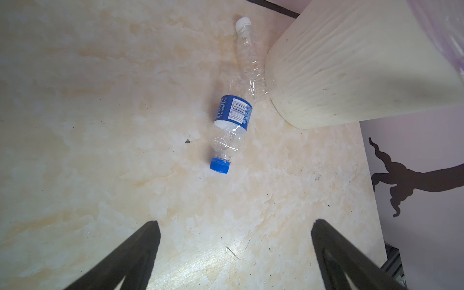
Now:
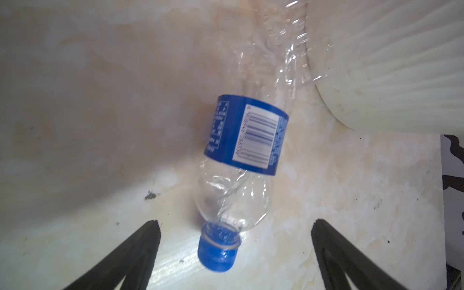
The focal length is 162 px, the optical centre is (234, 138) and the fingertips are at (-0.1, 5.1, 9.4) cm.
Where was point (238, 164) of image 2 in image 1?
[230, 120]
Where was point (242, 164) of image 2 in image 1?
[231, 120]
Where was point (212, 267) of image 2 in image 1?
[217, 170]
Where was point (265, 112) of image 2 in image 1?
[241, 101]
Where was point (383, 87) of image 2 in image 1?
[296, 98]
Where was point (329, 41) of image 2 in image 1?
[272, 78]
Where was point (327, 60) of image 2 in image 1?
[274, 88]
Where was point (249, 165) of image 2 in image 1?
[234, 121]
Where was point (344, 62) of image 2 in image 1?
[280, 88]
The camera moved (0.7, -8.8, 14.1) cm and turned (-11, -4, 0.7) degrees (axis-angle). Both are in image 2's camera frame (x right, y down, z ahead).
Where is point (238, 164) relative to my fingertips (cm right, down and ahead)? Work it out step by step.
Match in image 1: (230, 120)
Lens distortion: small
Corrected for the turn = (230, 120) rotated by (11, 4, -0.7) degrees = (241, 87)
Shift in y = 87 − 164 = -77 px
Pixels from centre = 87 − 138 = -51 px
Depth = (focal length × move down − pixels from centre × move ahead) / shift = (162 × (-8.8) − (-51) × 14.1) / (-77) = (-1425.6 − (-719.1)) / (-77) = -706.5 / (-77) = 9.2 cm
Right of the camera = (x − centre x) × depth / focal length = (238 − 234) × 9.2 / 162 = 0.2 cm
Down from the camera = (y − centre y) × depth / focal length = (164 − 138) × 9.2 / 162 = 1.5 cm
From the fingertips = (right, down, depth) − fingertips = (0.2, 1.5, 9.2) − (-0.1, 5.1, 9.4) = (0.3, -3.6, -0.2) cm
Between the fingers? no
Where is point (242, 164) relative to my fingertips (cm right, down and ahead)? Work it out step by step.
Match in image 1: (231, 120)
Lens distortion: small
Corrected for the turn = (231, 120) rotated by (11, 4, -0.7) degrees = (242, 87)
Shift in y = 87 − 164 = -77 px
Pixels from centre = 87 − 138 = -51 px
Depth = (focal length × move down − pixels from centre × move ahead) / shift = (162 × (-8.8) − (-51) × 14.1) / (-77) = (-1425.6 − (-719.1)) / (-77) = -706.5 / (-77) = 9.2 cm
Right of the camera = (x − centre x) × depth / focal length = (242 − 234) × 9.2 / 162 = 0.5 cm
Down from the camera = (y − centre y) × depth / focal length = (164 − 138) × 9.2 / 162 = 1.5 cm
From the fingertips = (right, down, depth) − fingertips = (0.5, 1.5, 9.2) − (-0.1, 5.1, 9.4) = (0.6, -3.6, -0.2) cm
Between the fingers? no
